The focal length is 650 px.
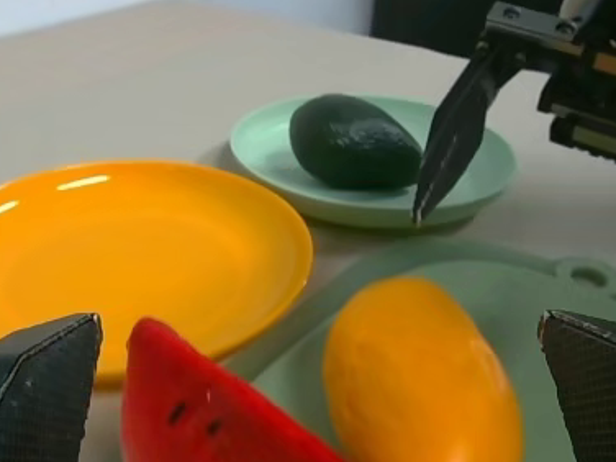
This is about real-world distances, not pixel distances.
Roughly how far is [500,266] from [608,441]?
0.274 m

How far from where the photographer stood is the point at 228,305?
0.312 metres

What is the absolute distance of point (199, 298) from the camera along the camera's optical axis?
317mm

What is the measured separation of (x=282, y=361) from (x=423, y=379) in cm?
8.4

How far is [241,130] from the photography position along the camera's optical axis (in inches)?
18.60

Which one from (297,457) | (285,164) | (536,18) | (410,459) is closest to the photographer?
(297,457)

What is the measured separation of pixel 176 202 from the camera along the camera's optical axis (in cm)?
39.8

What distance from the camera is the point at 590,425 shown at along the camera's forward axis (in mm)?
89

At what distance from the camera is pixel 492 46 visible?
24.0 cm

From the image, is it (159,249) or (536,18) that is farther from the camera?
(159,249)

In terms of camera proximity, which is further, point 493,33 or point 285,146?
point 285,146

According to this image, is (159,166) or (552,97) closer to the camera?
(552,97)

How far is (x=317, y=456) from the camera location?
0.144 meters

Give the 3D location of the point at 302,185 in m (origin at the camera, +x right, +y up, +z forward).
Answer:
(-0.004, 0.028, 0.424)

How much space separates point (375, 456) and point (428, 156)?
103 mm

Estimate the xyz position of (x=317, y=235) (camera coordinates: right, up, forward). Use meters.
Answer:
(0.005, -0.003, 0.382)

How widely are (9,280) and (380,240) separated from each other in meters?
0.205

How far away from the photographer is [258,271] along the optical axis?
337 millimetres

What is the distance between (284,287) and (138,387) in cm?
14.0

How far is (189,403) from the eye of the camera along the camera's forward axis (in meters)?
0.165

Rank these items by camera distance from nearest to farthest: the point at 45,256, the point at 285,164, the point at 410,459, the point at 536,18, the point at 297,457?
the point at 297,457
the point at 410,459
the point at 536,18
the point at 45,256
the point at 285,164

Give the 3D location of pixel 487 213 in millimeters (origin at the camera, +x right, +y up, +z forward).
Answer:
(112, 10, 413)
